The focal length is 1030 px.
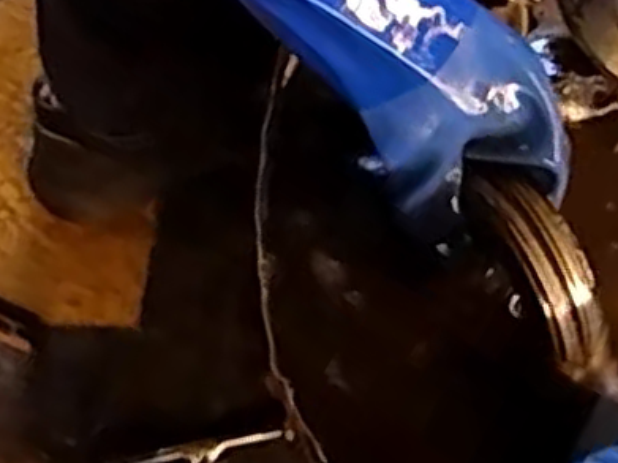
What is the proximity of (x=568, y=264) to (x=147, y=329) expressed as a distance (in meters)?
0.425

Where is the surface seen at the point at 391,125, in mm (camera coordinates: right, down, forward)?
(36, -46, 439)

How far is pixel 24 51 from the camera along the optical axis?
2.860 ft

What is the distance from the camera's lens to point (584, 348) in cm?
45.6

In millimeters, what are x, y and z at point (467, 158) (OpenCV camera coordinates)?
(72, -33, 456)

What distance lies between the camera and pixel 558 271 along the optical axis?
0.438 metres

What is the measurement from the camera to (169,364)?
77.9 centimetres

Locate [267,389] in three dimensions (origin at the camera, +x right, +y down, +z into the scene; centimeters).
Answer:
(-2.9, 11.7, 76.7)

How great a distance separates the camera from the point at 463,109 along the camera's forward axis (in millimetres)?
435

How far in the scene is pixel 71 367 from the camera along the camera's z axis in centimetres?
77.7

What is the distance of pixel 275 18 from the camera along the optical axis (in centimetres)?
42.4

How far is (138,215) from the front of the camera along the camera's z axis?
81.2 cm

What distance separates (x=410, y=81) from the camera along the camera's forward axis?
0.426m
